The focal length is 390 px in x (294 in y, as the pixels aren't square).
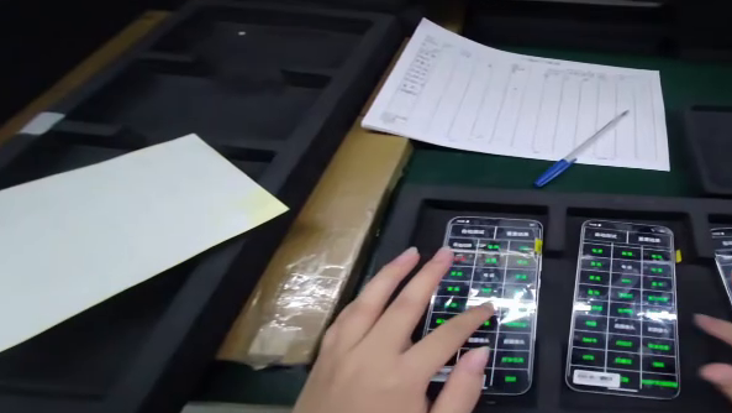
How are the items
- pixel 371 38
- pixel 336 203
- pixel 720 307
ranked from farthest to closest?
pixel 371 38 → pixel 336 203 → pixel 720 307

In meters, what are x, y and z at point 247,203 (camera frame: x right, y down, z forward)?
(-0.076, -0.003, 0.344)

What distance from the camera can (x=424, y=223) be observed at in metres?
0.339

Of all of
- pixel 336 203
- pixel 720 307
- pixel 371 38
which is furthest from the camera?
pixel 371 38

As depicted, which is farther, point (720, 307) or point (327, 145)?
point (327, 145)

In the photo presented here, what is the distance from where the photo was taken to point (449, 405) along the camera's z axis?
18.9 centimetres

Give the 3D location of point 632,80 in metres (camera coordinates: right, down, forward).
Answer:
(0.292, -0.199, 0.385)

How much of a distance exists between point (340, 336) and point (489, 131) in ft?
0.900

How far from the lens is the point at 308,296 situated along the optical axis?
323 millimetres

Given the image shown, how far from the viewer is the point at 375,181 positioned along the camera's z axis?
369mm

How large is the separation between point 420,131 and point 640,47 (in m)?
0.311

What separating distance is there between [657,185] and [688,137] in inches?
2.82

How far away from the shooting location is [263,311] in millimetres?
328

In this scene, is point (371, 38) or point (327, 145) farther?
point (371, 38)

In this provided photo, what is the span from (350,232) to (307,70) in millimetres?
212

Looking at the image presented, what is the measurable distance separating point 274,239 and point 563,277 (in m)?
0.217

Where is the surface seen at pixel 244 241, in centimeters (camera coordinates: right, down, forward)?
(-7.4, 3.1, 32.6)

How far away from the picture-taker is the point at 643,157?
314 mm

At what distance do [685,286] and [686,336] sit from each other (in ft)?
0.151

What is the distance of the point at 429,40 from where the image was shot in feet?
1.481

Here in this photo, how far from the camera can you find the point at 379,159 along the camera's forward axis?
382mm

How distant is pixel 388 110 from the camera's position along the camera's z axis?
1.303 ft
